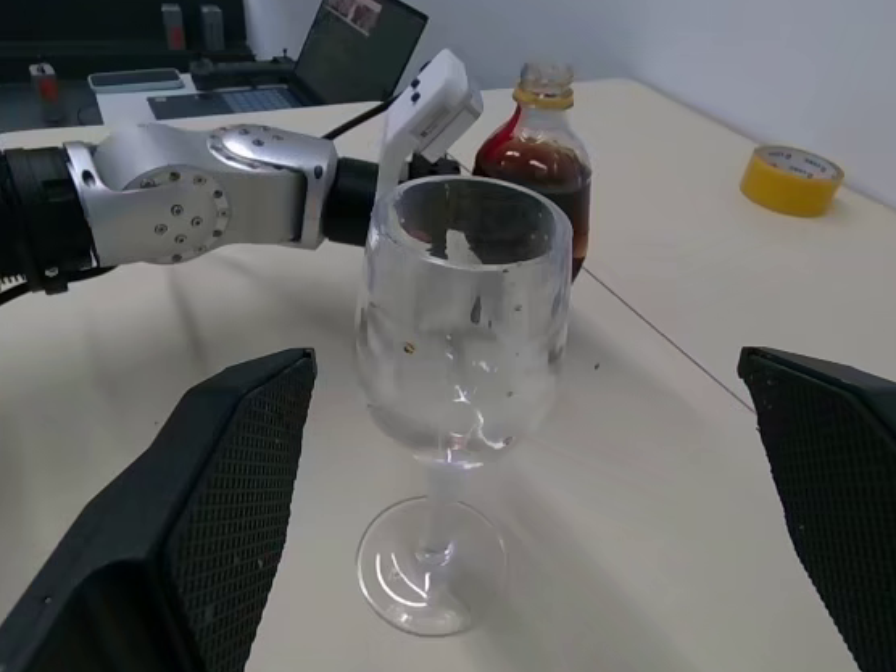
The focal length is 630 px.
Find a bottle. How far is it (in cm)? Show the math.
Location: (539, 163)
Endpoints: (474, 167), (592, 172)
Span in the image = √((592 - 474)² + (172 - 167)²) = 118 px
Physical span ≈ 6.3 cm
Distance = focal length × physical span / span in the image = 630 × 6.3 / 118 = 33.6 cm
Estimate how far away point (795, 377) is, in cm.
8.5
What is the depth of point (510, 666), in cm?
24.7
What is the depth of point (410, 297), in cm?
17.6
